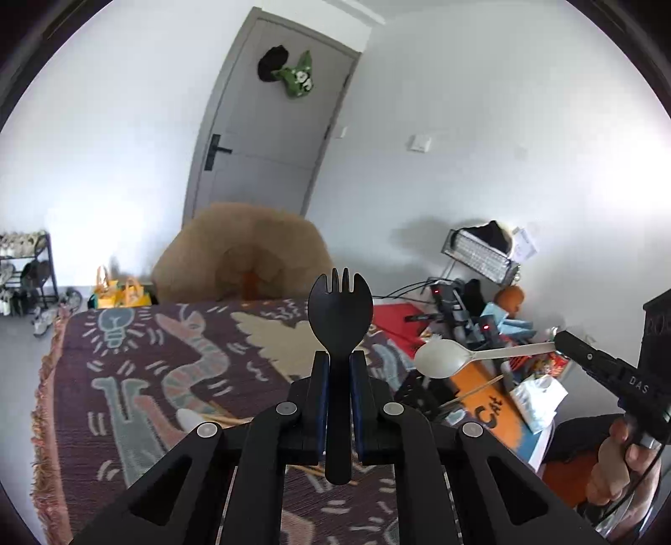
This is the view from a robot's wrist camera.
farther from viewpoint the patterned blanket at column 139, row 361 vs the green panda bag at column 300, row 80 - The green panda bag.
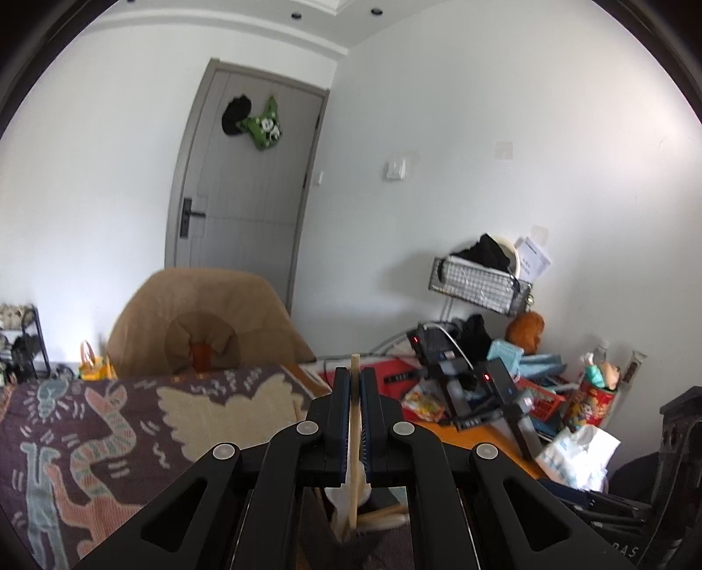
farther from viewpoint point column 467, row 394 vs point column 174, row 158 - Point column 174, row 158.
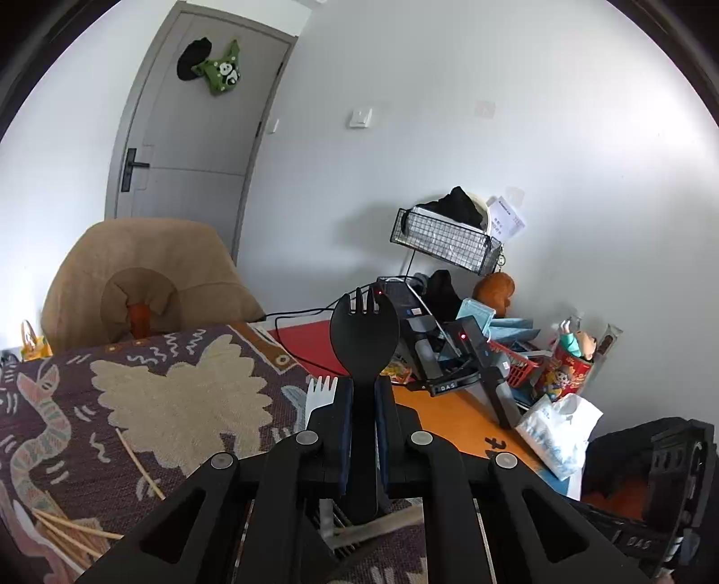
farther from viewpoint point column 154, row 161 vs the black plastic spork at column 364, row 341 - Point column 154, row 161.
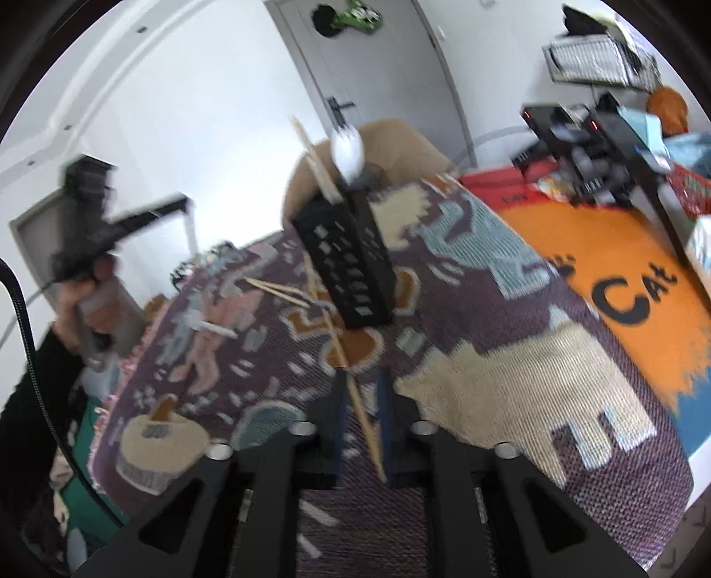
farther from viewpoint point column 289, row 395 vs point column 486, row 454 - Point column 289, row 395.
